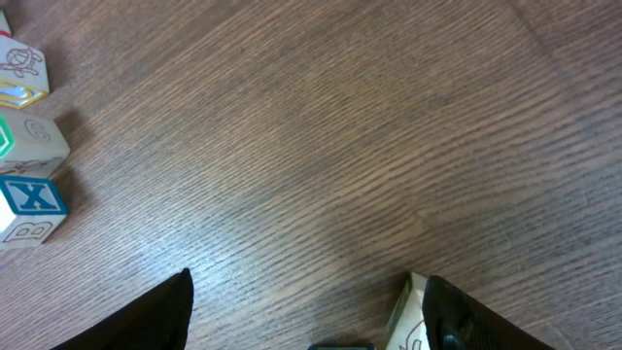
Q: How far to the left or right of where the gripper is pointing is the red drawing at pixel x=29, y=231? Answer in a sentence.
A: With respect to the gripper tips, the lateral displacement of the red drawing at pixel x=29, y=231 is 16.0 cm left.
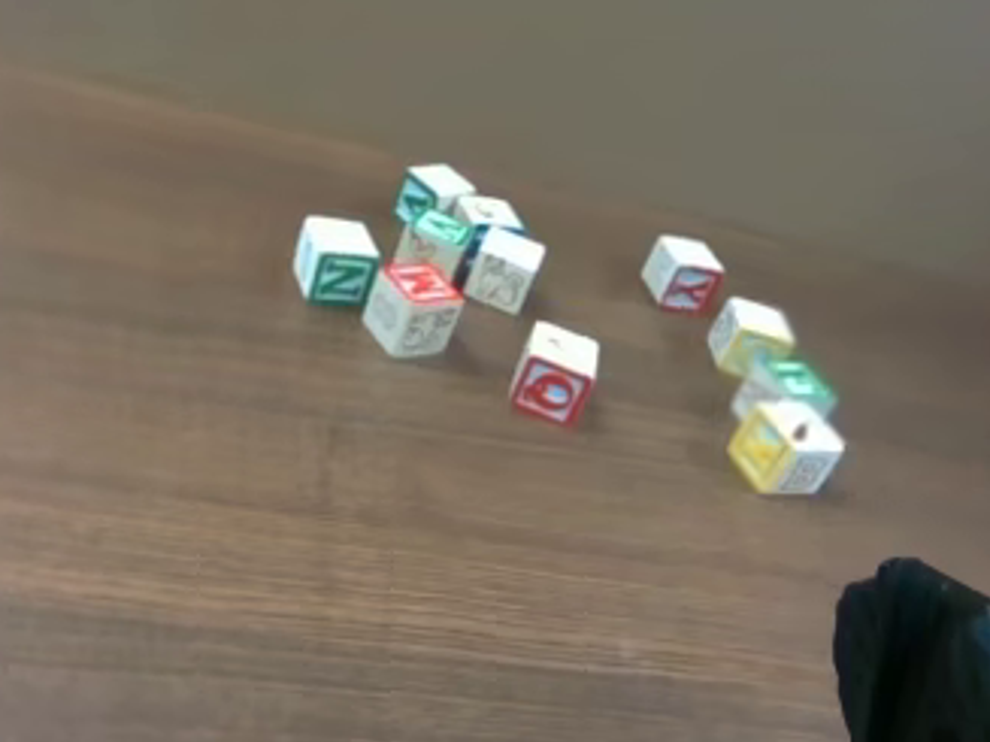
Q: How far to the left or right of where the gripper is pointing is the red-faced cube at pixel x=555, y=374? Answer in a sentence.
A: With respect to the gripper tips, the lateral displacement of the red-faced cube at pixel x=555, y=374 is 6.8 cm right.
